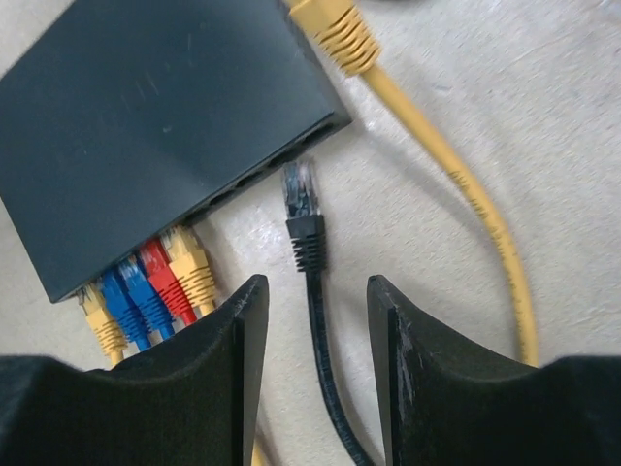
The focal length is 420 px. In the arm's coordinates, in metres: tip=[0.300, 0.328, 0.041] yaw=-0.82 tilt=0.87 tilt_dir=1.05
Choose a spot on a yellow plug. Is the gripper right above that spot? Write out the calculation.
Yellow plug: at (186, 254)
Spot straight below the gripper: (338, 303)
Gap right in the picture ≈ -0.060 m
Gap up in the picture ≈ 0.019 m
Picture right, in the arm's axes = (cos(yaw), sin(yaw)) = (cos(-0.82), sin(-0.82)) = (0.682, -0.731)
Picture up, in the arm's axes = (-sin(yaw), cos(yaw)) = (0.731, 0.682)
Move = gap right × picture right + gap up × picture up = -0.060 × (0.682, -0.731) + 0.019 × (0.731, 0.682) = (-0.027, 0.057) m
New position = tip + move = (0.300, 0.328) + (-0.027, 0.057) = (0.273, 0.385) m
Length of the move = √((-0.027)² + 0.057²) = 0.063 m
Lined up (within 0.02 m)? 0.063 ≥ 0.02, so no
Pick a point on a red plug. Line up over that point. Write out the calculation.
Red plug: at (164, 282)
Spot straight below the gripper: (338, 303)
Gap right in the picture ≈ -0.073 m
Gap up in the picture ≈ 0.008 m
Picture right, in the arm's axes = (cos(yaw), sin(yaw)) = (cos(-0.82), sin(-0.82)) = (0.682, -0.731)
Picture up, in the arm's axes = (-sin(yaw), cos(yaw)) = (0.731, 0.682)
Move = gap right × picture right + gap up × picture up = -0.073 × (0.682, -0.731) + 0.008 × (0.731, 0.682) = (-0.044, 0.059) m
New position = tip + move = (0.300, 0.328) + (-0.044, 0.059) = (0.256, 0.387) m
Length of the move = √((-0.044)² + 0.059²) = 0.074 m
Lined up before moving (within 0.02 m)? 0.074 ≥ 0.02, so no
